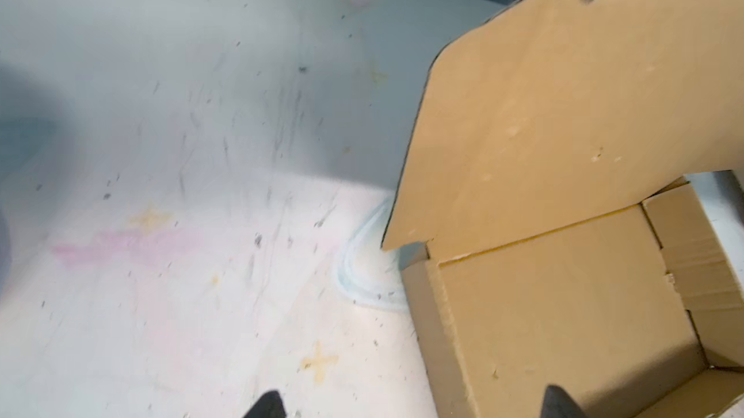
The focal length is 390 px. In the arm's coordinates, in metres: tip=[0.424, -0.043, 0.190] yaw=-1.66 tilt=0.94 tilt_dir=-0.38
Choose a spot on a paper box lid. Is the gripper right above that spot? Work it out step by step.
Paper box lid: pixel (610, 90)
Spot straight below the gripper: (303, 382)
Offset right in the image ≈ 0.118 m
Offset up in the image ≈ 0.127 m
Image right, in the arm's axes = (cos(yaw), sin(yaw)) = (cos(-1.66), sin(-1.66)) = (-0.089, -0.996)
Image up, in the arm's axes = (-sin(yaw), cos(yaw)) = (0.996, -0.089)
Move = offset right · image right + offset up · image up = 0.118 · (-0.089, -0.996) + 0.127 · (0.996, -0.089) = (0.116, -0.129) m
Goal = tip + move = (0.424, -0.043) + (0.116, -0.129) = (0.540, -0.172) m
Length of the move = √(0.116² + (-0.129)²) = 0.173 m
Lined up (within 0.02 m)? 0.173 ≥ 0.02, so no
